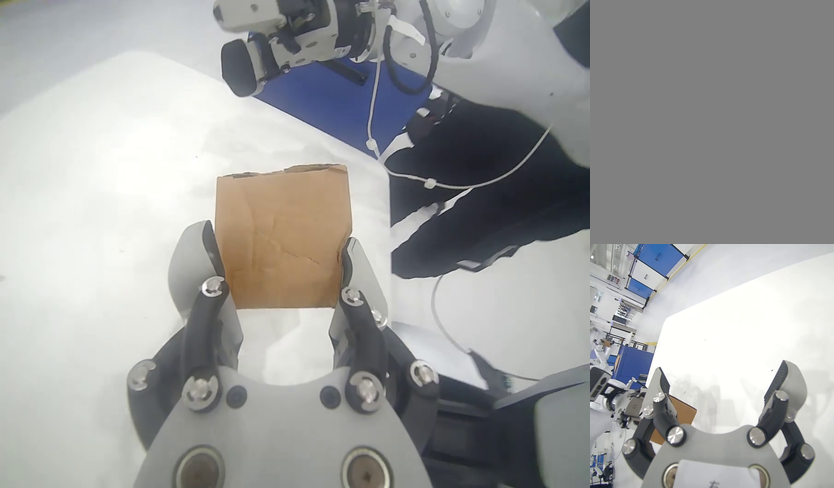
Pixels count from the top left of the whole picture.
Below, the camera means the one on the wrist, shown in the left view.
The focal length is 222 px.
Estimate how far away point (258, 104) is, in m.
0.447
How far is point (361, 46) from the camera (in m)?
0.217
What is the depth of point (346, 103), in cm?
47.2
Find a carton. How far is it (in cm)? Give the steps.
Pixel: (281, 231)
Endpoints: (280, 171), (287, 308)
Span in pixels = sqrt((287 - 280)^2 + (308 - 171)^2) = 137 px
Real span ≈ 8.0 cm
Depth = focal length * real span / span in pixels = 222 * 8.0 / 137 = 13.0 cm
